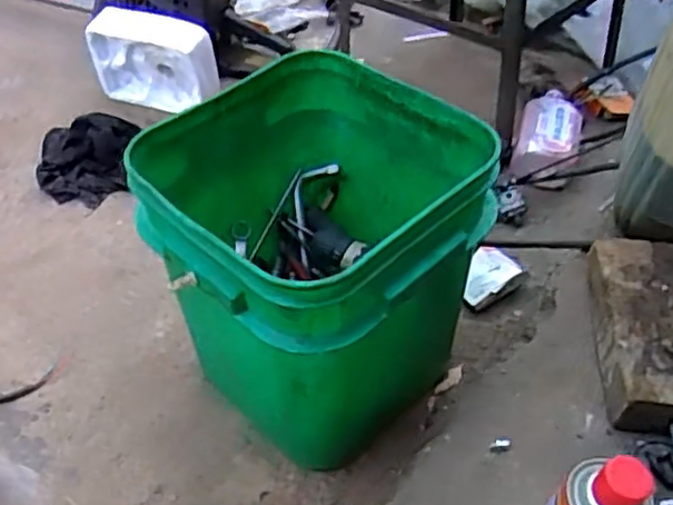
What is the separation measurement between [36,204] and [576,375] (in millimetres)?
809

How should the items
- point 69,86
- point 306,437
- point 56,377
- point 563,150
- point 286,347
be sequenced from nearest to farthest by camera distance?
point 286,347
point 306,437
point 56,377
point 563,150
point 69,86

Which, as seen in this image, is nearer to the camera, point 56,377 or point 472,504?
point 472,504

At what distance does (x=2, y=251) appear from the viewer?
1.019 meters

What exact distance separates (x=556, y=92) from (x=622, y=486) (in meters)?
0.715

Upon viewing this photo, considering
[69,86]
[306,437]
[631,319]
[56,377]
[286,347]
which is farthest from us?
[69,86]

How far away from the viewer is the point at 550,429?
2.210 feet

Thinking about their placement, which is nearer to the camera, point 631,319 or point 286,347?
point 286,347

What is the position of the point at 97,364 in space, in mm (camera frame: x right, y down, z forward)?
(-292, 137, 873)

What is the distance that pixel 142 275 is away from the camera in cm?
96.3

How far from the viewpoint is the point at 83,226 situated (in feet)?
3.439

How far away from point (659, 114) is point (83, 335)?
0.692 meters

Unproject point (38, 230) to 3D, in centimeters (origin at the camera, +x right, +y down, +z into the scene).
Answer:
(-43.8, -3.2, 104.5)

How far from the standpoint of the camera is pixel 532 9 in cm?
115.9

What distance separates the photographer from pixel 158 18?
1.124m

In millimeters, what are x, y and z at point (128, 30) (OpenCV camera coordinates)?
(-324, -346, 1115)

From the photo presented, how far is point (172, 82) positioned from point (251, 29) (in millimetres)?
182

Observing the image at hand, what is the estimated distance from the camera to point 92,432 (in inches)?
32.13

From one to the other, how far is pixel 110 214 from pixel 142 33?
0.948 feet

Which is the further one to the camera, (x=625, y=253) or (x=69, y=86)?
(x=69, y=86)

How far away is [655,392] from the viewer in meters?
0.635

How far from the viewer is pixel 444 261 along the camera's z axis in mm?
630

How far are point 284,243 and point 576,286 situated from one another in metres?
0.316
